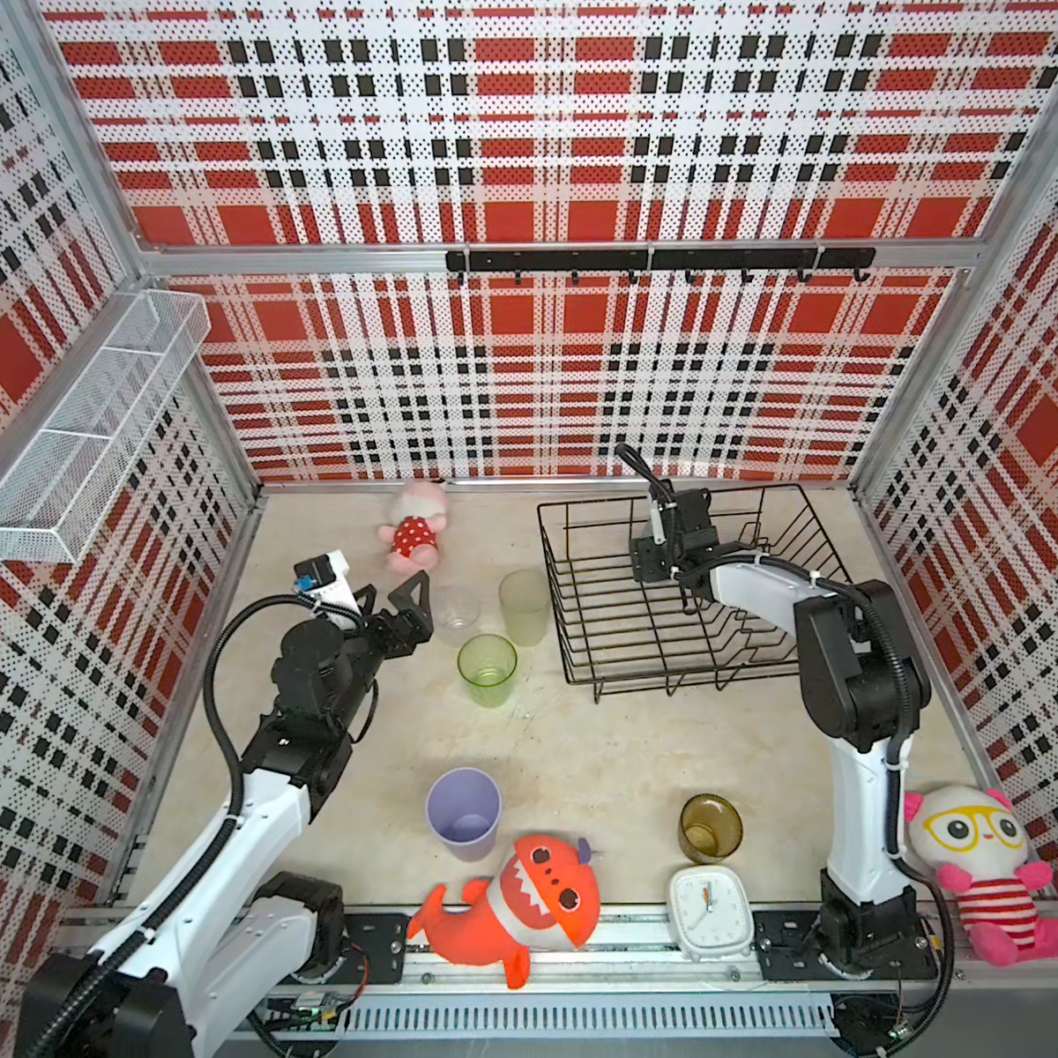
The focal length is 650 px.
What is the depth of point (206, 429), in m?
1.115
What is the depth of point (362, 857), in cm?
82.2
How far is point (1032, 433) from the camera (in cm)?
87.4
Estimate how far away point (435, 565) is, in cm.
108.4
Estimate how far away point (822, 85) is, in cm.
77.2
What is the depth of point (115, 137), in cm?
81.0
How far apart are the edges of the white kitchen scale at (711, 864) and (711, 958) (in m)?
0.096
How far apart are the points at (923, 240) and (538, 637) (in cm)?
79.6
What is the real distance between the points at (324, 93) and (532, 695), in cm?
82.7
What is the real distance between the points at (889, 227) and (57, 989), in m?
1.183
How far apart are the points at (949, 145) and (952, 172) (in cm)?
4.1
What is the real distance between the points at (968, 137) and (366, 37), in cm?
74.7
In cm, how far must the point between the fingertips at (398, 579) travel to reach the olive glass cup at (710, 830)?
51.3
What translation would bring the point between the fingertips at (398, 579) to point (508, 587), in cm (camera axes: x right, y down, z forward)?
13.0, 2.0, 16.3
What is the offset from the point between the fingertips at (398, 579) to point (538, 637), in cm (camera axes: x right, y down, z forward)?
17.5, 10.1, 21.9
